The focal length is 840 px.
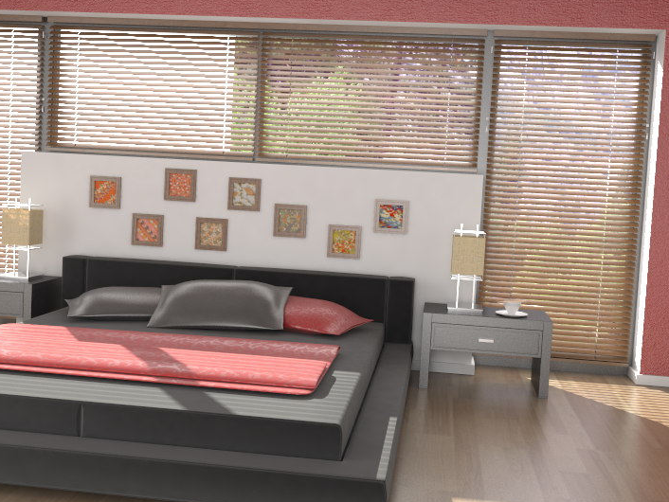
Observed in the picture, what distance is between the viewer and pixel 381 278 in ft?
16.1

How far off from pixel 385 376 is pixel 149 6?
2.82 metres

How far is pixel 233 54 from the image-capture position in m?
5.39

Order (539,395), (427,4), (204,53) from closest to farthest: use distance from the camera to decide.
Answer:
1. (539,395)
2. (427,4)
3. (204,53)

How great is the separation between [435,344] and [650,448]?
1.27 meters

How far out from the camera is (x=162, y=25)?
5.41 metres

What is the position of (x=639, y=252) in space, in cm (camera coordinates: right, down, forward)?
(188, 1, 519)

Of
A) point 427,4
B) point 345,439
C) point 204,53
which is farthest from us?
point 204,53

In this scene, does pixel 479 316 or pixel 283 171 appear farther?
pixel 283 171

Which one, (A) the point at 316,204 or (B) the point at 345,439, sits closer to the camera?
(B) the point at 345,439

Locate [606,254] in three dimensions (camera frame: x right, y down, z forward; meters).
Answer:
(1.70, 0.02, 5.25)

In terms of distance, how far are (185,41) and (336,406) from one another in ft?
10.5

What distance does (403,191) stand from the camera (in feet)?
16.5

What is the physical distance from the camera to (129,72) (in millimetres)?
5487

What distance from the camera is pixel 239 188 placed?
516cm

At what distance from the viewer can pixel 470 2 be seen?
4996mm

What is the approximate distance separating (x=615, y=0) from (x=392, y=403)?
2850mm

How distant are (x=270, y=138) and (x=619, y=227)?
226 centimetres

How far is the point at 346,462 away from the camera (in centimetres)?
283

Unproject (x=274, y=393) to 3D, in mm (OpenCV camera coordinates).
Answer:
(-228, 540, 3201)

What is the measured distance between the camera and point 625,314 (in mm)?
5203

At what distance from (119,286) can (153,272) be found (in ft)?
0.75

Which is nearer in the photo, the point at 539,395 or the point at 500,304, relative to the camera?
the point at 539,395
